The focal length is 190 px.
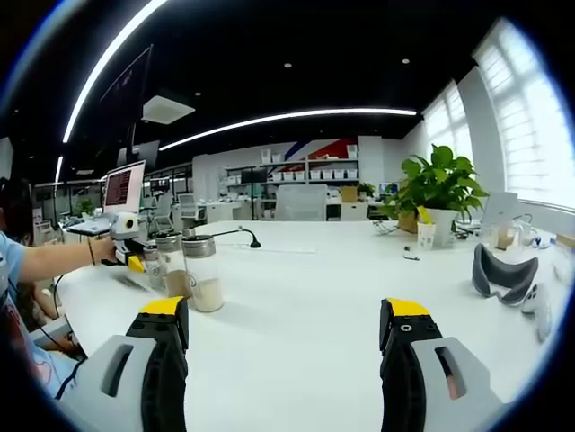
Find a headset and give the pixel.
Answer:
[503,270]

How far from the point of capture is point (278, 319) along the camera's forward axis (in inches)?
10.20

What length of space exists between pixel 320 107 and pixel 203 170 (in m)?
3.825

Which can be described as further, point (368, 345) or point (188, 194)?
point (188, 194)

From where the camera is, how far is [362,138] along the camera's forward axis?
4.765 m

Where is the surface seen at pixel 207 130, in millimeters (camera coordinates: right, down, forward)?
(-1883, -2044, 3954)

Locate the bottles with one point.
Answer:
(205, 275)

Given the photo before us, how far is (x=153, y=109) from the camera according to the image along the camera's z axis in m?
2.273

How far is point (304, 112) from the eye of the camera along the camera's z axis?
3.395m

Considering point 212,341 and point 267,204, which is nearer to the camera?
point 212,341

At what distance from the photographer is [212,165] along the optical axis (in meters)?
5.349

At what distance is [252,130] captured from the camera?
491.8cm

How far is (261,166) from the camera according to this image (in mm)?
5409

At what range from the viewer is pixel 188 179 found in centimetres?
522.6

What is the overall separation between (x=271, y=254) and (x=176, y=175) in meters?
5.827

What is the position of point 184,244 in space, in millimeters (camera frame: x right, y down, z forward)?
(-154, 44, 258)

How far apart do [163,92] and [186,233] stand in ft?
9.651

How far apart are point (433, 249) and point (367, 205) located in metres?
2.452

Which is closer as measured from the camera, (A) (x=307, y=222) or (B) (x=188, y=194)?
(A) (x=307, y=222)
